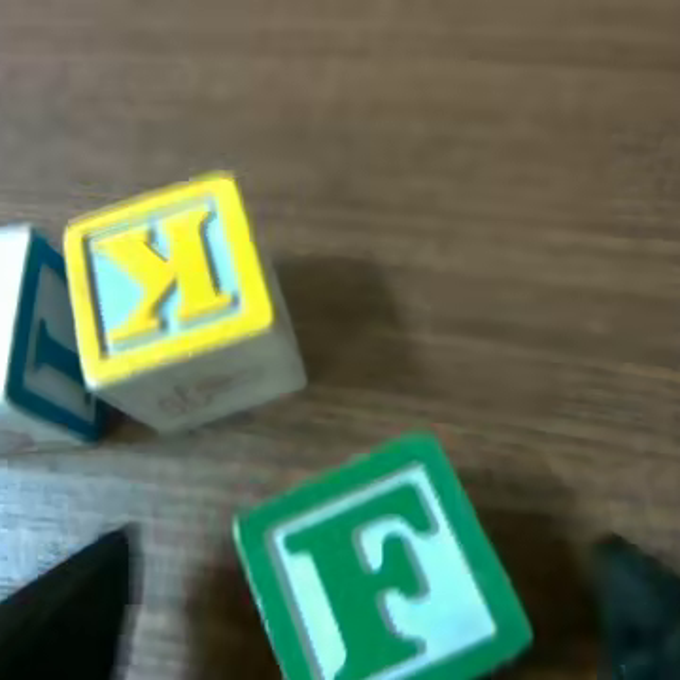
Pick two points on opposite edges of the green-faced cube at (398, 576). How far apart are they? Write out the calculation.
Real size ≈ 3.0 cm
Opposite edges: (271, 637), (484, 536)
Apparent size = √((484 − 271)² + (637 − 536)²) = 236 px
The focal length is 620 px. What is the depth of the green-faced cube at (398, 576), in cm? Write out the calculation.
Depth = focal length × real size ÷ apparent size = 620 × 3.0 ÷ 236 = 7.9 cm
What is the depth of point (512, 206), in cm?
13.2
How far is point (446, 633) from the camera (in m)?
0.075
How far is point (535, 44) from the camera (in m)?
0.149
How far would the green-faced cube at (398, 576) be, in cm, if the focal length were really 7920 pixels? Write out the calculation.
Depth = focal length × real size ÷ apparent size = 7920 × 3.0 ÷ 236 = 100.7 cm
